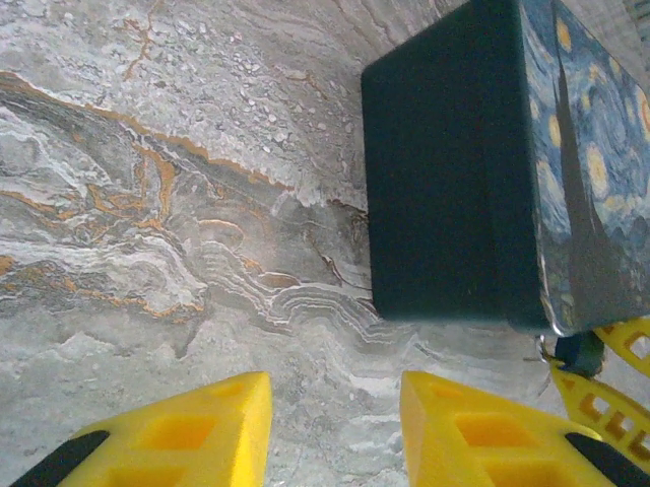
Input: i need the depth for the point at <554, 370>
a) 0.43 m
b) 0.20 m
Output: b) 0.20 m
Input: distance from camera to the point at <556, 330>?
a) 0.07 m
b) 0.12 m
Output: b) 0.12 m
Input: Can you tell how far the point at <197, 366> is from the camera?
a) 0.21 m
b) 0.12 m
c) 0.07 m
d) 0.04 m
Output: b) 0.12 m
Input: Say which is nearer to the lens: the point at <259, 63> or the point at <556, 165>.
a) the point at <259, 63>
b) the point at <556, 165>
Output: b) the point at <556, 165>
